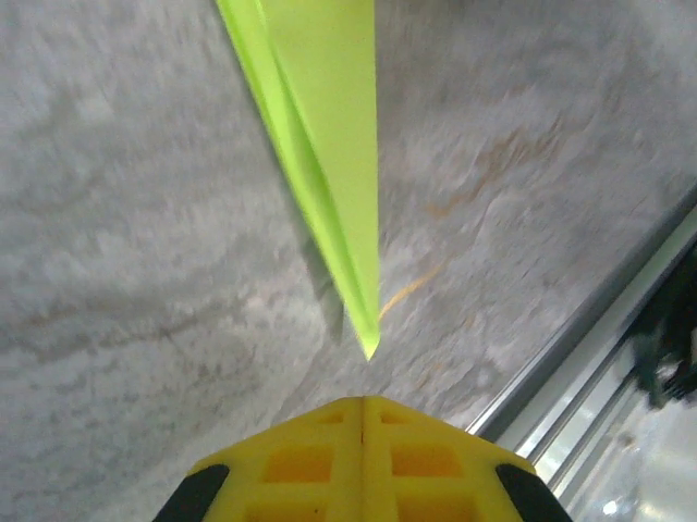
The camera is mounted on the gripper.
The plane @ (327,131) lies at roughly 9.8 centimetres from the camera.
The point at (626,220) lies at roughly 20.8 centimetres from the camera.
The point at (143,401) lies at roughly 8.7 centimetres from the camera.
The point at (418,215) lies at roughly 12.5 centimetres from the camera.
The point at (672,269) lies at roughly 25.7 centimetres from the camera.
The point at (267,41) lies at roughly 8.8 centimetres from the camera.
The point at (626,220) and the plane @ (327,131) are 17.8 centimetres apart.
